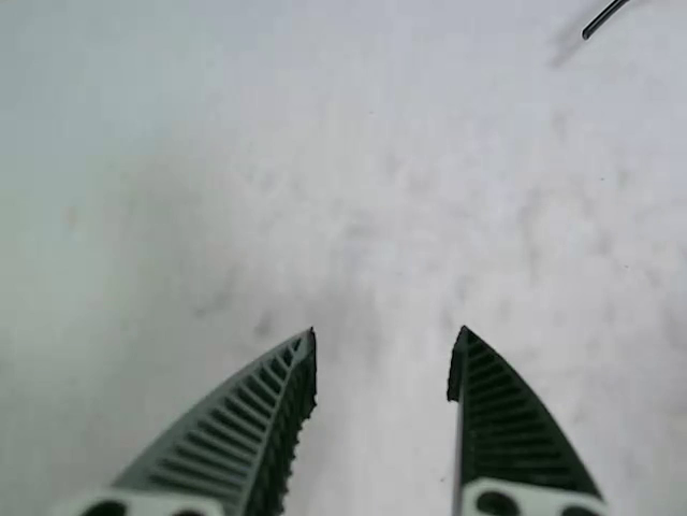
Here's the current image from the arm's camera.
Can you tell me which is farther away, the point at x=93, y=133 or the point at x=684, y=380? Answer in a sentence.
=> The point at x=93, y=133 sits farther back.
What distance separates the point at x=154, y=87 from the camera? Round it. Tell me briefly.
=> 0.21 m from the camera.
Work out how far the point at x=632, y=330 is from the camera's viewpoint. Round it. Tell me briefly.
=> Depth: 0.16 m.
